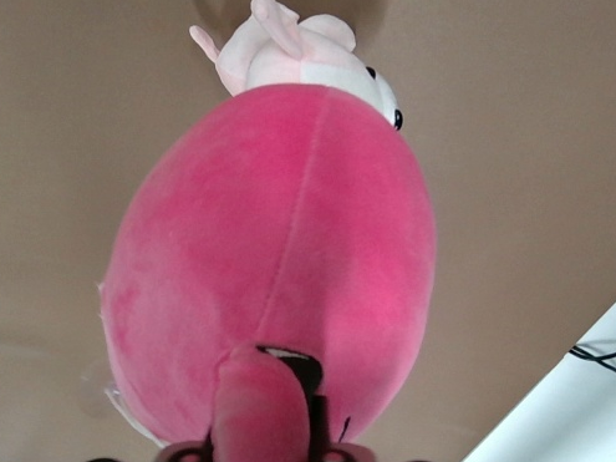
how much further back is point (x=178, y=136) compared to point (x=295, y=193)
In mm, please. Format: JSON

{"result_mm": 352}

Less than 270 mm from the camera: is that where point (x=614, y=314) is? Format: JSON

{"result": false}

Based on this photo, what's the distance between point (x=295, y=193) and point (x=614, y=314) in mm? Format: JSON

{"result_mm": 652}

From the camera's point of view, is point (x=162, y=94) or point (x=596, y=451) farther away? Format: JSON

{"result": "point (x=596, y=451)"}

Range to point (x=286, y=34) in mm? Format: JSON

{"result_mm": 313}

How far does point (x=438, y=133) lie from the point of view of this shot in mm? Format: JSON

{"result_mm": 502}

